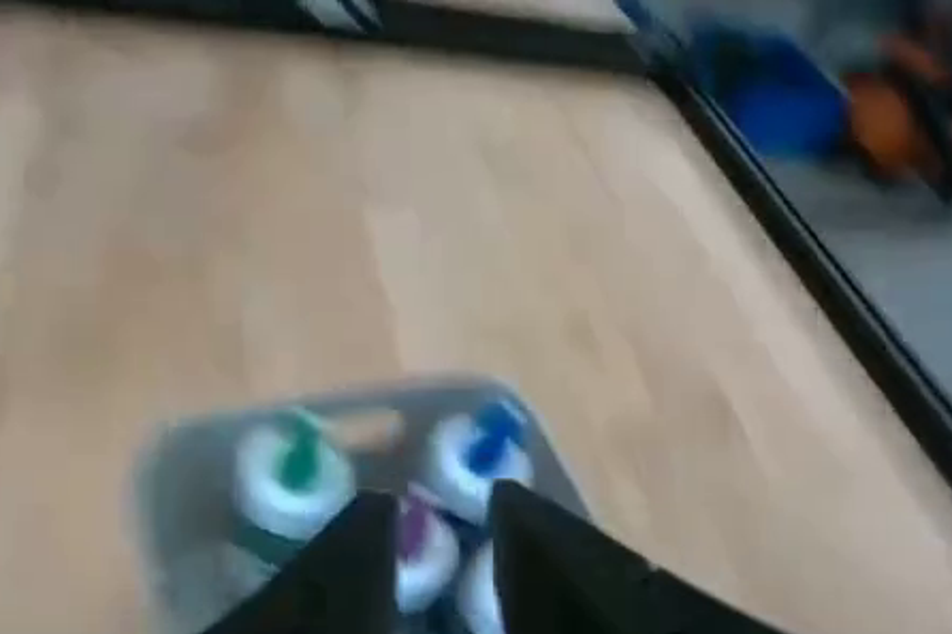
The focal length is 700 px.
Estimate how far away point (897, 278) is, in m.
2.004
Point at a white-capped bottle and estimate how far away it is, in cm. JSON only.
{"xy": [474, 451], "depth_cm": 19.8}
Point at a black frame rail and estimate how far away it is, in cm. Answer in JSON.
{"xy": [442, 30], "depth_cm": 57.6}
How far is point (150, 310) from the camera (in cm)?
34.9
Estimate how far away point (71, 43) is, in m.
0.489
